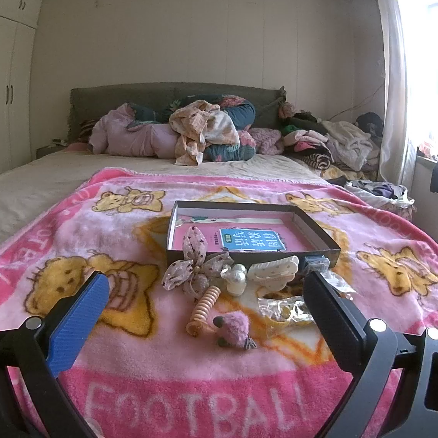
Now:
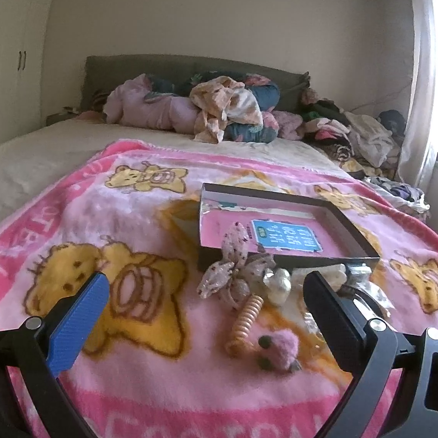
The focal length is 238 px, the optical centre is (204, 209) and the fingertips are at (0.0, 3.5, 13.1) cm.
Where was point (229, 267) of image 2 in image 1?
[188, 263]
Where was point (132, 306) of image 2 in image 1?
[111, 299]
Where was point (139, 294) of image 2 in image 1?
[117, 291]
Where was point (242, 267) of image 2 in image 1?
[202, 264]
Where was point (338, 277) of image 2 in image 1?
[289, 267]
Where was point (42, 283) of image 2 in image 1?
[39, 288]
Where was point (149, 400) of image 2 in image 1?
[122, 372]
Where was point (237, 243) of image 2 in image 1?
[195, 245]
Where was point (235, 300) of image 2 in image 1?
[196, 291]
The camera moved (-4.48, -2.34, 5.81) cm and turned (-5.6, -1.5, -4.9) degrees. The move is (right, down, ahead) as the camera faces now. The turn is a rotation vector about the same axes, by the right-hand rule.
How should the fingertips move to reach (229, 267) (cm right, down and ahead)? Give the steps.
In image 1: (188, 263)
Lens distortion: small
Corrected for the turn = (188, 263) rotated by (5.6, 1.5, 4.9) degrees = (191, 238)
Disparity in x = 191 - 229 = -38 px
Pixels from centre = 191 - 204 = -13 px
Depth = (focal length * move right - pixels from centre * move ahead) / disparity = (238 * (-4.48) - (-13) * 5.81) / (-38) = (-1066.24 - (-75.53)) / (-38) = -990.71 / (-38) = 26.1 cm
Right of the camera ~ 2.8 cm
Down from the camera ~ 6.6 cm
From the fingertips = (right, down, depth) - fingertips = (2.8, 6.6, 26.1) - (0.0, 3.5, 13.1) = (2.8, 3.1, 13.0) cm
Between the fingers? no
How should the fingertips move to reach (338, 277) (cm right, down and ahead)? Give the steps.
In image 1: (289, 267)
Lens distortion: too large to triangulate
Depth ~ 25.0 cm
Right of the camera ~ 16.5 cm
Down from the camera ~ 8.5 cm
From the fingertips = (right, down, depth) - fingertips = (16.5, 8.5, 25.0) - (0.0, 3.5, 13.1) = (16.5, 5.0, 11.9) cm
Between the fingers? no
